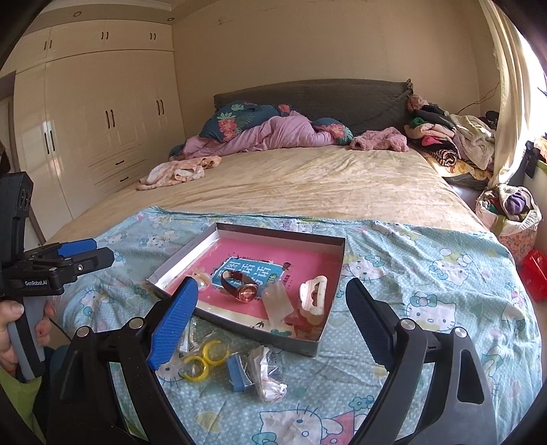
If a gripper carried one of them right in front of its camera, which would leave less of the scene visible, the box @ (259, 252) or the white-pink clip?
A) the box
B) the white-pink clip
A
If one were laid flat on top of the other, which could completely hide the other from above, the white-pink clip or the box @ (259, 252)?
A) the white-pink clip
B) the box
B
